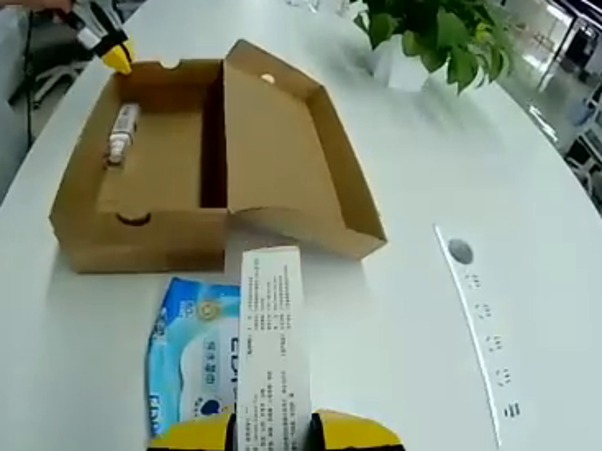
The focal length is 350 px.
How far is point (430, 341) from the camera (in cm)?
32.5
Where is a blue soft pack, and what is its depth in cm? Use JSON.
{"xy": [196, 359], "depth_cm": 24.7}
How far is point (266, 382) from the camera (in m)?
0.12
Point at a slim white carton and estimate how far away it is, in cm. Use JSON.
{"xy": [274, 376], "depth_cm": 12.3}
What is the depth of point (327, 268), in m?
0.36
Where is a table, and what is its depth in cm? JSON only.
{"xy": [438, 368], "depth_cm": 31.0}
